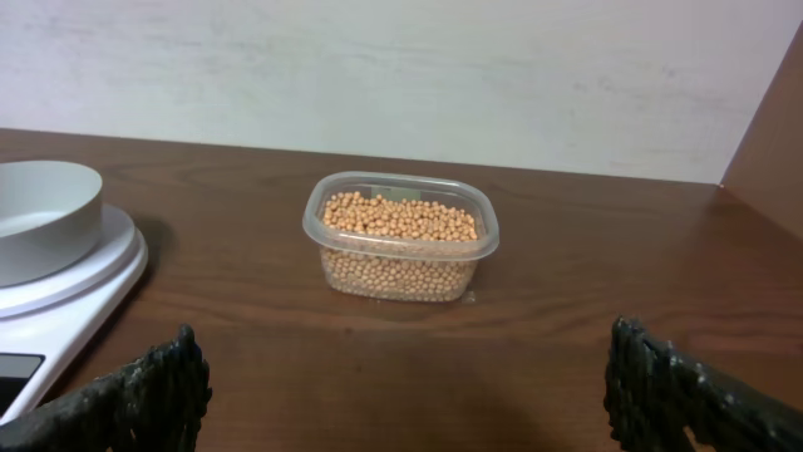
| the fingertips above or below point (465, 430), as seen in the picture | Above. |
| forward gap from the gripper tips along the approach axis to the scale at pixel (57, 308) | 161 mm. |
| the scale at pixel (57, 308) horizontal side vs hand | Left. |
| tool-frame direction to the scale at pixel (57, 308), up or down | Down. |
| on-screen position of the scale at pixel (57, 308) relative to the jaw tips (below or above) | Above. |
